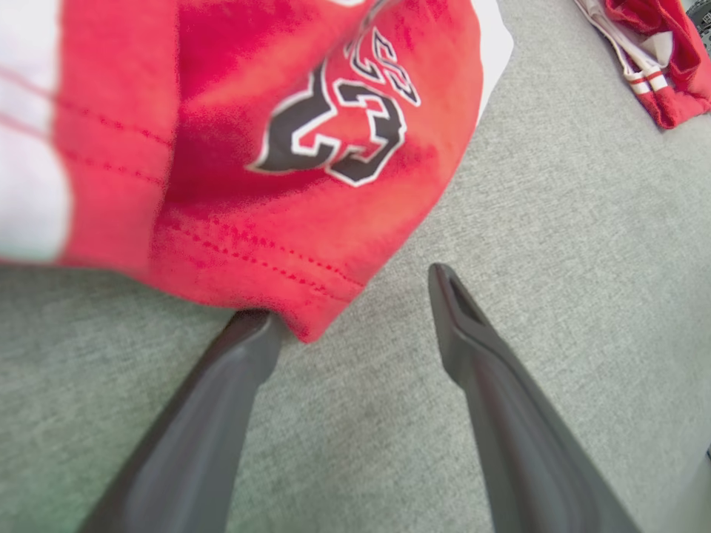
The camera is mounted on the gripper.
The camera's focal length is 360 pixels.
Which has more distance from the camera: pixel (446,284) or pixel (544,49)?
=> Pixel (544,49)
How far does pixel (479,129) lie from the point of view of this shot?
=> About 15.9 centimeters
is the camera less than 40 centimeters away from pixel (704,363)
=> Yes
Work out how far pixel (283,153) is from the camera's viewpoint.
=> About 6.8 centimeters
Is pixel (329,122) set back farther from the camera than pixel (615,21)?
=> No
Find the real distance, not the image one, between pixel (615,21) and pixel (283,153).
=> About 34.1 centimeters
